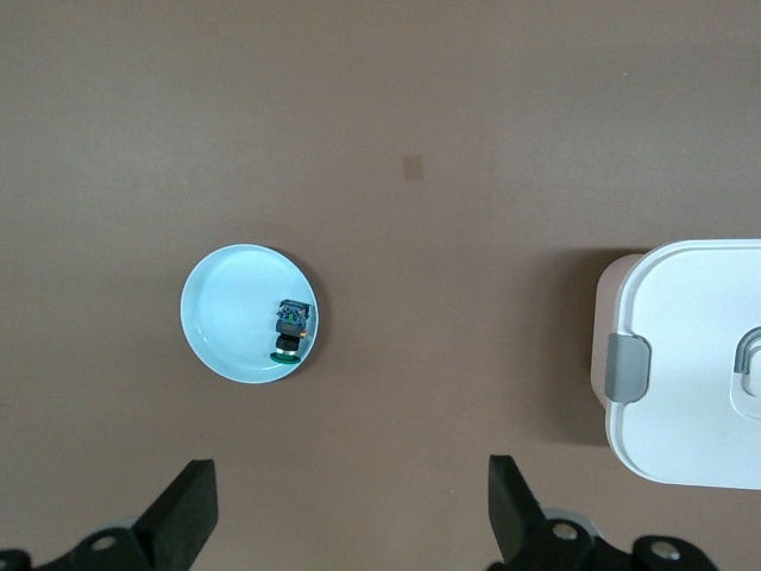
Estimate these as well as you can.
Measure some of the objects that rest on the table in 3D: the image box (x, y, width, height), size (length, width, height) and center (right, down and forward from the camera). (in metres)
1. light blue plate: [181, 245, 138, 138]; [0.179, 0.174, 0.016]; [-0.169, 0.038, 0.601] m

